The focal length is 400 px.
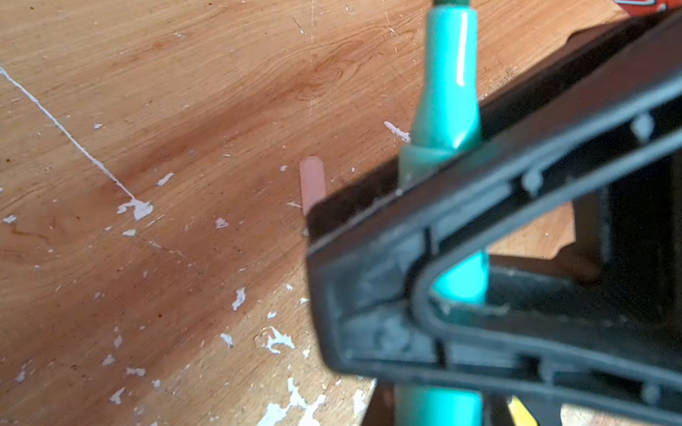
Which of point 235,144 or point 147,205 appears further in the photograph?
point 235,144

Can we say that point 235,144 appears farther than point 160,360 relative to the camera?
Yes

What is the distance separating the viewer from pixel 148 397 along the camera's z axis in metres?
0.24

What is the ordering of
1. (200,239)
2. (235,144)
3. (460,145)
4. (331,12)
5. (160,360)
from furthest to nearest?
(331,12) > (235,144) > (200,239) > (160,360) > (460,145)

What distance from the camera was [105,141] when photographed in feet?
0.92

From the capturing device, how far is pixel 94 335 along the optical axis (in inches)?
9.55

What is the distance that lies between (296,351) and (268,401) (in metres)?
0.03

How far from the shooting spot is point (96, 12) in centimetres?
31.3

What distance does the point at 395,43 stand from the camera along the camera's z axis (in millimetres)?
345

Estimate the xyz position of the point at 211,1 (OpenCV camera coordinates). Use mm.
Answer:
(-99, -158, 332)

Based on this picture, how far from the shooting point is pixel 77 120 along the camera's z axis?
0.928 feet

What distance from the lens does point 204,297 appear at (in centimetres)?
25.4

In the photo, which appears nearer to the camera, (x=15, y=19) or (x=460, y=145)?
(x=460, y=145)

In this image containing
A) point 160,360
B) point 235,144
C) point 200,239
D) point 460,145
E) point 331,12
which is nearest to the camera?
point 460,145

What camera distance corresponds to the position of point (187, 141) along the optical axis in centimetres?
28.7

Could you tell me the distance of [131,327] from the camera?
0.25 metres

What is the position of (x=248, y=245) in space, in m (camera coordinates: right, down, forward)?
(-0.052, 0.016, 0.267)

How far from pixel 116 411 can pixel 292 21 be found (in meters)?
0.27

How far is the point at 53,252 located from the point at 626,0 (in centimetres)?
67.3

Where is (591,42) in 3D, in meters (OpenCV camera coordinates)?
(0.050, -0.032, 0.069)

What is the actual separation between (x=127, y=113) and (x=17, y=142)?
5.4 cm

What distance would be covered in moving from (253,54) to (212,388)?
0.698 feet

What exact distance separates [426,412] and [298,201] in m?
0.22
